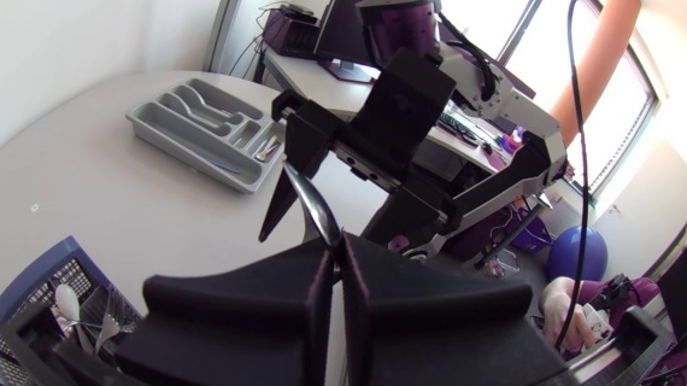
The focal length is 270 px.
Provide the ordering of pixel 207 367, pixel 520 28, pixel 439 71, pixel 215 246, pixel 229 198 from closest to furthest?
1. pixel 207 367
2. pixel 439 71
3. pixel 215 246
4. pixel 229 198
5. pixel 520 28

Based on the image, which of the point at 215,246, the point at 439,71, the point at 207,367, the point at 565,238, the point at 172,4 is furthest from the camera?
the point at 565,238

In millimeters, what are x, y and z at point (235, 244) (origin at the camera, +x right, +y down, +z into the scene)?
(-187, 93, 448)

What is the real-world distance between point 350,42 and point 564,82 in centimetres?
212.8

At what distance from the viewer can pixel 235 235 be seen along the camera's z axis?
461 mm

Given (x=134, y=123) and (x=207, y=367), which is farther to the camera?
(x=134, y=123)

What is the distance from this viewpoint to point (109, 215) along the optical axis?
348mm

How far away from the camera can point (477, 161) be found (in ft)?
4.428

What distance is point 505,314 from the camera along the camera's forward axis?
38mm

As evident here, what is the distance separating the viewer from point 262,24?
4.548 ft

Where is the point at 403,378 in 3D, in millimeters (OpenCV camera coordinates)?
(8, 25, 30)

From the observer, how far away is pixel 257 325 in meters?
0.038

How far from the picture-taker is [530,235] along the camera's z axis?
219.6cm

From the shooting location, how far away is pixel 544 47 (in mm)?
1660

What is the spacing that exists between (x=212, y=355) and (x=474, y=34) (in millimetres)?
2427

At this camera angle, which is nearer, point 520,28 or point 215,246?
point 215,246

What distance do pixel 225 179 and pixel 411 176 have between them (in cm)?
42.1

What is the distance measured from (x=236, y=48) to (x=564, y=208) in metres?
3.521

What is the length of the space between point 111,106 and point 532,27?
275.9 centimetres

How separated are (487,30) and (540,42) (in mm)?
544

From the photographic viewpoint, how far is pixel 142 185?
0.425 m

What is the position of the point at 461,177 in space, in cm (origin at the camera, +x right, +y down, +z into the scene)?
(92.2, -10.4, 200.7)

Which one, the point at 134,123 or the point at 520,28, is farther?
the point at 520,28
